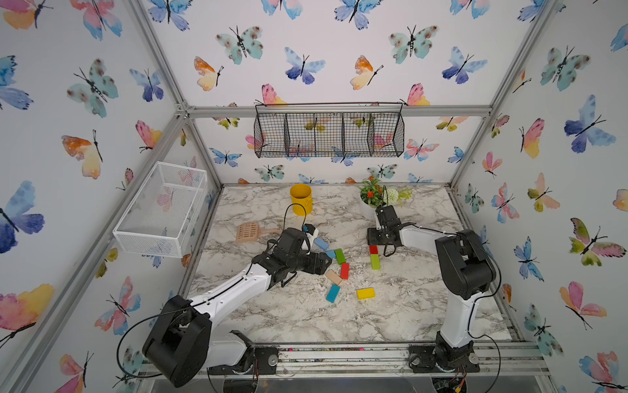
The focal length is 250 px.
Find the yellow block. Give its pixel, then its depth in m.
(362, 293), 0.883 m
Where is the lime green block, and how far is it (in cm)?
(375, 257), 97.6 cm
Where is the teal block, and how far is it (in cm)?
(332, 293), 89.0 cm
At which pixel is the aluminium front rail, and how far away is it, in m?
(512, 358), 0.768 m
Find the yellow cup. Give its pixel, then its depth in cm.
(302, 196), 104.0 cm
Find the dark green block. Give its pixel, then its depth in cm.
(340, 259), 97.6 cm
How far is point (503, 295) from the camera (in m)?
0.93
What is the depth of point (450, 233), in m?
0.58
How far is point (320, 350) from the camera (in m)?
0.78
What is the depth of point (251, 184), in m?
1.27
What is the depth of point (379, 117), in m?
0.96
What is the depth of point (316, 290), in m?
0.90
